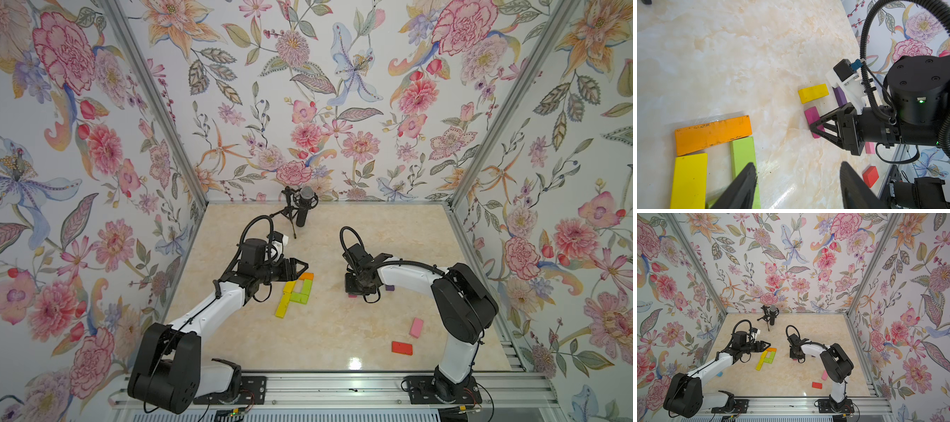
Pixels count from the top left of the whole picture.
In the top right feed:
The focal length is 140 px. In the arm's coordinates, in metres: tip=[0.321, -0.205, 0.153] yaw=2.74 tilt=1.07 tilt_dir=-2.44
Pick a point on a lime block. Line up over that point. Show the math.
Lime block: pixel (743, 155)
Spot straight below the gripper: (736, 166)
Error right in the picture ≈ 0.007 m
Error up in the picture ≈ 0.012 m
Picture right, in the arm's axes = (cos(yaw), sin(yaw)) = (cos(2.74), sin(2.74)) = (-0.920, 0.391)
Picture up, in the arm's axes = (-sin(yaw), cos(yaw)) = (-0.391, -0.920)
Move = error right · picture right + error up · picture up = 0.007 · (-0.920, 0.391) + 0.012 · (-0.391, -0.920) = (-0.011, -0.008) m
New position = tip + move = (0.321, -0.205) + (-0.011, -0.008) = (0.310, -0.213) m
Length of the move = √((-0.011)² + (-0.008)²) = 0.014 m
Lined up already (within 0.02 m)? 0.014 < 0.02, so yes
